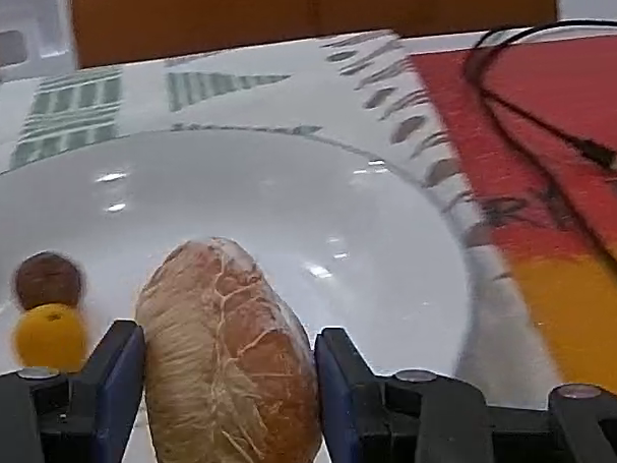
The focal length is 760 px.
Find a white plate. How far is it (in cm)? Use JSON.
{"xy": [355, 247], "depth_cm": 25.1}
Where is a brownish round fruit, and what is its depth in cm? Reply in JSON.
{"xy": [45, 279], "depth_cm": 25.6}
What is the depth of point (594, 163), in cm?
32.4
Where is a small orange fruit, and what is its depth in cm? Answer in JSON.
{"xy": [50, 339], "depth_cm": 22.8}
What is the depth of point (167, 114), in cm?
40.6
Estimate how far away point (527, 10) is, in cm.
68.7
